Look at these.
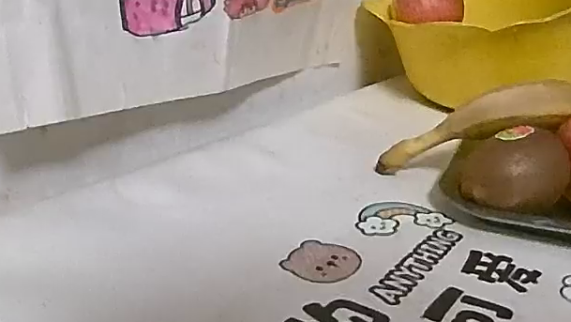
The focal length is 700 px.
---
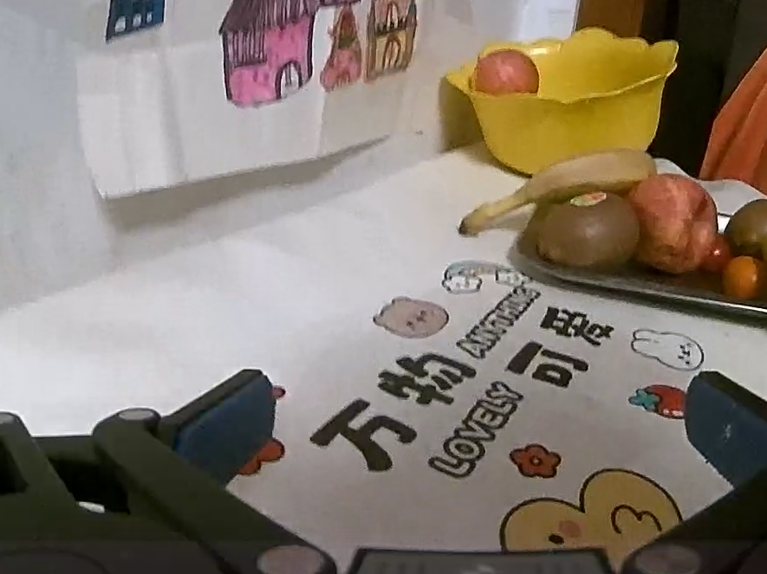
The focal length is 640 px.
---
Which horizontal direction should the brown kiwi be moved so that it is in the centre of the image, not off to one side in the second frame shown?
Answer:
left
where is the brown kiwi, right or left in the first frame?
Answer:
right
